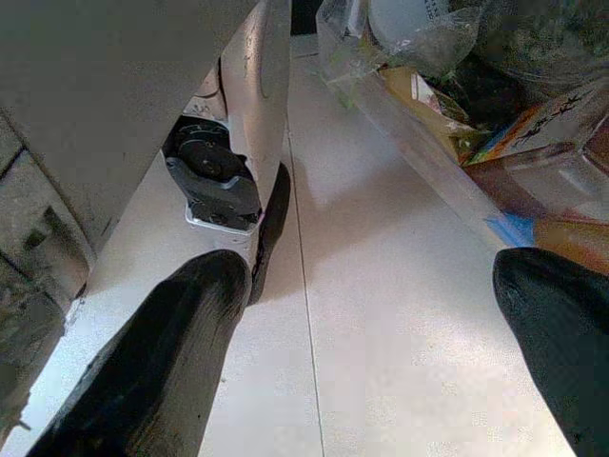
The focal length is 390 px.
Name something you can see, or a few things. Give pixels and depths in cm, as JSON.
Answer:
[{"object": "pale floor", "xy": [381, 239], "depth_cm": 54.1}]

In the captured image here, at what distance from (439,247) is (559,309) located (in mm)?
480

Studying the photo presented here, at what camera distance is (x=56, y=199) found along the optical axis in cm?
8.6

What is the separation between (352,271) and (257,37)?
16.20 inches

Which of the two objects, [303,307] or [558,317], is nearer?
[558,317]

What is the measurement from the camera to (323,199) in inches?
22.01

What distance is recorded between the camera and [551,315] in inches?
3.00

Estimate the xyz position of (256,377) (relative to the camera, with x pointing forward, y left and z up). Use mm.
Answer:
(535, 67, -212)

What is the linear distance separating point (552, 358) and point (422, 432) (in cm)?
53.7

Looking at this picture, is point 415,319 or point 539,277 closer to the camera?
point 539,277

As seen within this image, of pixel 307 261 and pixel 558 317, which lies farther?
pixel 307 261

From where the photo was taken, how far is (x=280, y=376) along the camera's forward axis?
540 millimetres

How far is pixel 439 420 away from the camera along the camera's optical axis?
53.1 centimetres

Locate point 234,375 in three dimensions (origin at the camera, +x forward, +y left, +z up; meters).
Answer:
(0.531, 0.096, -0.208)

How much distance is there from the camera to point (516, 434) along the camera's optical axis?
1.687ft

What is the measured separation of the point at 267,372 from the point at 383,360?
16.2 centimetres

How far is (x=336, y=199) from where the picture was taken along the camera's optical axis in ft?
1.826

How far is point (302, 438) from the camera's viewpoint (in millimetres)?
539
